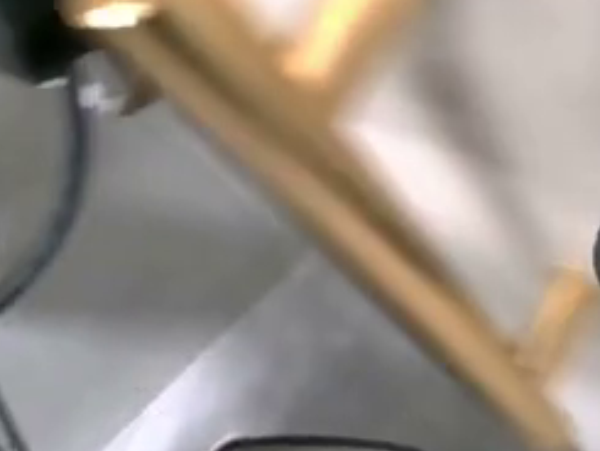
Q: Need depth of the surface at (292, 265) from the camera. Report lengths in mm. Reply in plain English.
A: Approximately 936 mm.
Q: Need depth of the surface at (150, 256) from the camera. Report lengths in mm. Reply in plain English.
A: Approximately 808 mm.
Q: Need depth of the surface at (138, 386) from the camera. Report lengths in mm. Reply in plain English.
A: Approximately 900 mm.
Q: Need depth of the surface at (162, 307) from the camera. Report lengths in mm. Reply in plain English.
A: Approximately 844 mm.
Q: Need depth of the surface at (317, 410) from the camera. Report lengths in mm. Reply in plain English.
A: Approximately 850 mm.
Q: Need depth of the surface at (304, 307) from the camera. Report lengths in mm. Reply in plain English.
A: Approximately 915 mm.
